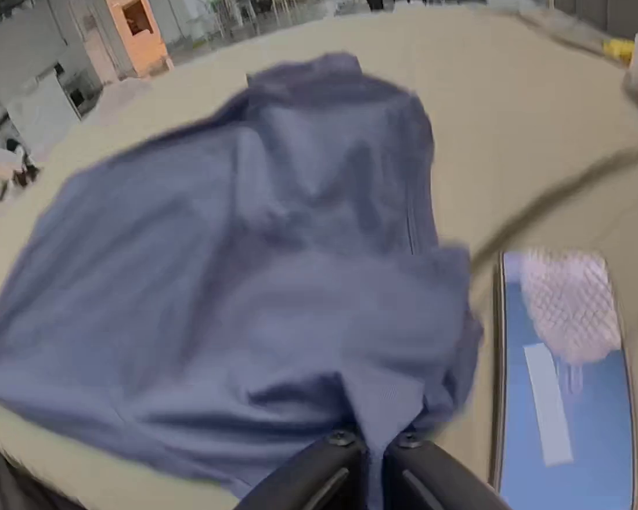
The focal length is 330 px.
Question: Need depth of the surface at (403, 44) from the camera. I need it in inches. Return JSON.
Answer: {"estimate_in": 19}

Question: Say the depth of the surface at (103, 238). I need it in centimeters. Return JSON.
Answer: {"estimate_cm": 30}

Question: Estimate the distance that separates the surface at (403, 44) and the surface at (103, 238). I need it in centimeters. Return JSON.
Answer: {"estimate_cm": 53}

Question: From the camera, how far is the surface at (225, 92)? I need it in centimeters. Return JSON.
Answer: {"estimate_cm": 53}

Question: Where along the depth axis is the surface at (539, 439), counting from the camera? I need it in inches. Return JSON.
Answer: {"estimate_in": 4}

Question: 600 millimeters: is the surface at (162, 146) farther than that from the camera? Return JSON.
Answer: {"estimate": false}

